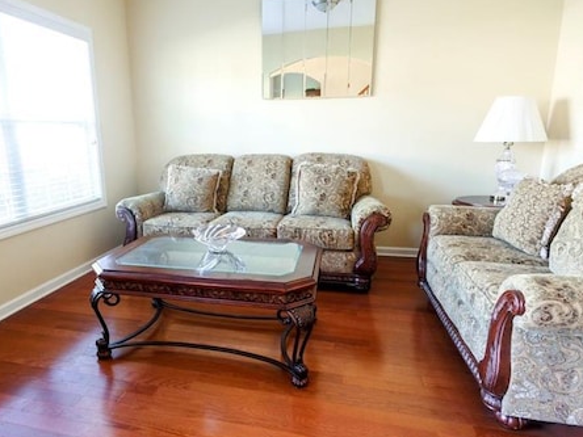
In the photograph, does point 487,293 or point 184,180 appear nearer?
point 487,293

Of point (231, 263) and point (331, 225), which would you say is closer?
point (231, 263)

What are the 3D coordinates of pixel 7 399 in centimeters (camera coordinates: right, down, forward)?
(-129, 82, 159)

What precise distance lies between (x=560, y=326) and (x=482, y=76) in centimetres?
255

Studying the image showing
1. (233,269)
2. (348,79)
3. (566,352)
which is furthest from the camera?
(348,79)

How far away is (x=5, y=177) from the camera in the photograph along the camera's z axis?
2.33m

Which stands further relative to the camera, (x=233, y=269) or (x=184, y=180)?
(x=184, y=180)

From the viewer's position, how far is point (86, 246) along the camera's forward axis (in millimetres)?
3124

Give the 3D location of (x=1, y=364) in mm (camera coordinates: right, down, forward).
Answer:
(-1515, 764, 1831)

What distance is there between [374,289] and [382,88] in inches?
68.1

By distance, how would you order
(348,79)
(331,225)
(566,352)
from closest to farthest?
(566,352) < (331,225) < (348,79)

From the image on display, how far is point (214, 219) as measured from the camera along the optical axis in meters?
3.11

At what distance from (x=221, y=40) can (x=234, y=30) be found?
0.15 meters

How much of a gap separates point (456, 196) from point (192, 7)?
9.71 feet

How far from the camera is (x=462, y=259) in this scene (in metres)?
2.20

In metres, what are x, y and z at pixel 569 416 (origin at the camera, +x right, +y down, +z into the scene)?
(1.01, 0.74, 1.58)

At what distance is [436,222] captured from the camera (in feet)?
8.78

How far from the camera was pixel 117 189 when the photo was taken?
3574 mm

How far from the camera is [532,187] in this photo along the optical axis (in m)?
2.41

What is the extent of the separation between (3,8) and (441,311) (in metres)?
3.28

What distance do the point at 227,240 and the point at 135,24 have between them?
2.82 m

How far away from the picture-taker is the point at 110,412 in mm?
1566

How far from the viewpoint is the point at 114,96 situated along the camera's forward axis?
3472mm
